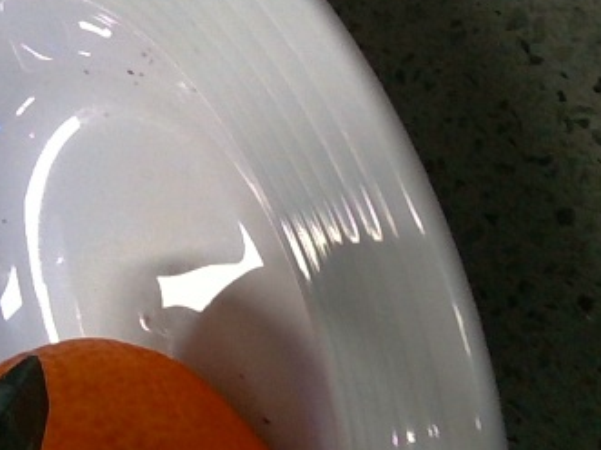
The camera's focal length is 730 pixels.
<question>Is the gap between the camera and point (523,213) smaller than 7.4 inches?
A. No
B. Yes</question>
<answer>B.</answer>
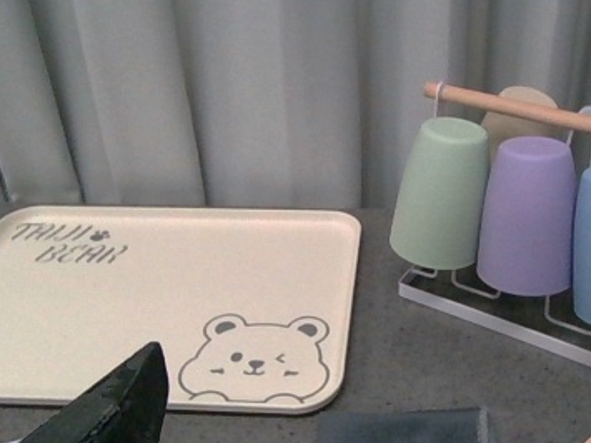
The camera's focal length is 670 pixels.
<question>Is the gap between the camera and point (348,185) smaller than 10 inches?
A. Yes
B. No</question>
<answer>B.</answer>
